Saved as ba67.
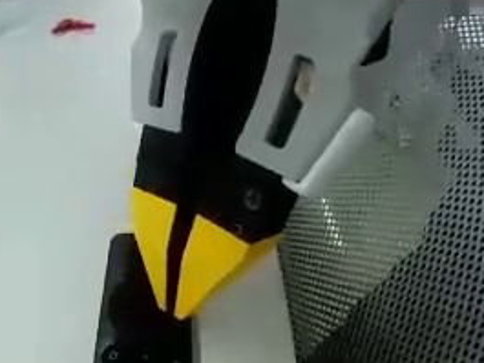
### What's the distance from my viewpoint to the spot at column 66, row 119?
31.4 centimetres

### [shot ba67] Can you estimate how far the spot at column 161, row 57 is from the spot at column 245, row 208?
5.9 centimetres

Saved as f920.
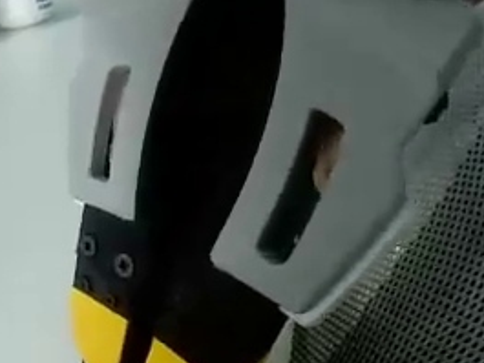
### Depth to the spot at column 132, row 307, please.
10.0 centimetres

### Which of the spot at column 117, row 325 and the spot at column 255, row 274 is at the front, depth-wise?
the spot at column 255, row 274

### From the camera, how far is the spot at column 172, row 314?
9.8 centimetres

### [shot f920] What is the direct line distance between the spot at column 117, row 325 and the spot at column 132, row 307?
0.9 centimetres

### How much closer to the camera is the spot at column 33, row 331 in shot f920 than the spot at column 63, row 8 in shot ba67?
55.8 centimetres

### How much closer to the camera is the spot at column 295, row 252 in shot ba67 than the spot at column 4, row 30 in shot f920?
28.0 centimetres

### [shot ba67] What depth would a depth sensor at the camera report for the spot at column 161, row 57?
12.9 centimetres

